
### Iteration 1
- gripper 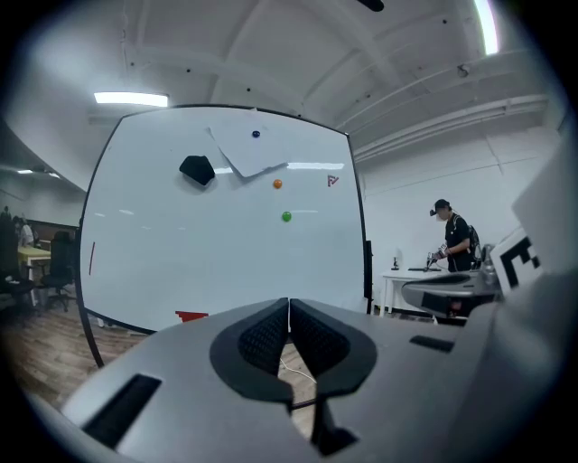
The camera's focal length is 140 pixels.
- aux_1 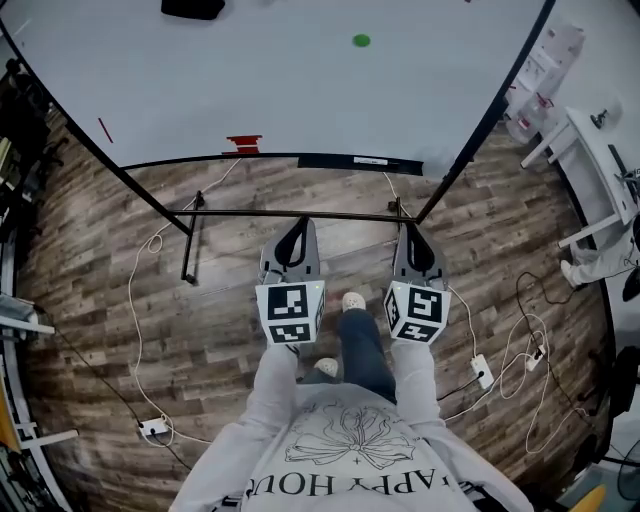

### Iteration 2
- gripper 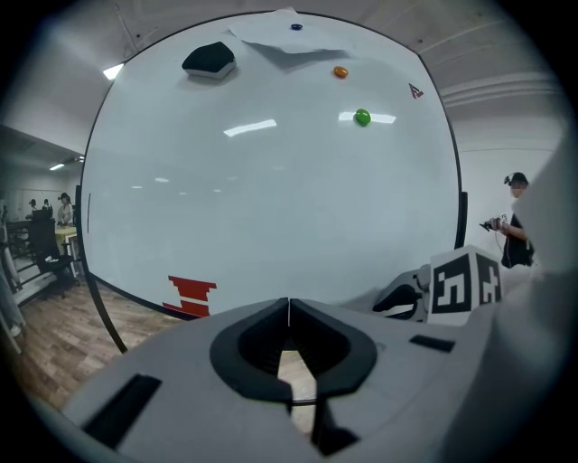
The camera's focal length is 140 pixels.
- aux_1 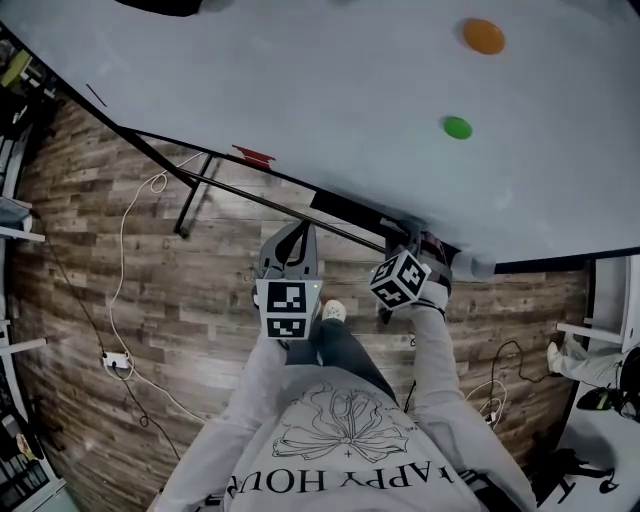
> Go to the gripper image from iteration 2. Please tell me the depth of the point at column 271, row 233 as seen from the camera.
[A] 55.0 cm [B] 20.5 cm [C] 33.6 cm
B
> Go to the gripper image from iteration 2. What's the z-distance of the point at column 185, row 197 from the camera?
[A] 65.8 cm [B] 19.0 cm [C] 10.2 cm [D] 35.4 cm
B
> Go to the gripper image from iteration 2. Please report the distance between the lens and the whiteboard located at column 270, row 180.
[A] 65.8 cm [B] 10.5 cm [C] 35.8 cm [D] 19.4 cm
D
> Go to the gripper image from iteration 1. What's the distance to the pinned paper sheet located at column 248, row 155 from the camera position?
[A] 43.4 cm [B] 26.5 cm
A
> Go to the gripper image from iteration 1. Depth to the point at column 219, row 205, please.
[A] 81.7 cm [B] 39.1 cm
B
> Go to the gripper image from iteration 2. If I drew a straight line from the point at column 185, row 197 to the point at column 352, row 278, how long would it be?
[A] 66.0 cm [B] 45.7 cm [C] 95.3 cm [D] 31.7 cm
D
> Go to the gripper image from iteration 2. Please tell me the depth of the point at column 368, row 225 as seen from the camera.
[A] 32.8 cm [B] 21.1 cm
B
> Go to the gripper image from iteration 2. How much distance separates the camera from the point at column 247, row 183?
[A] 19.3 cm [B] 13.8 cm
A
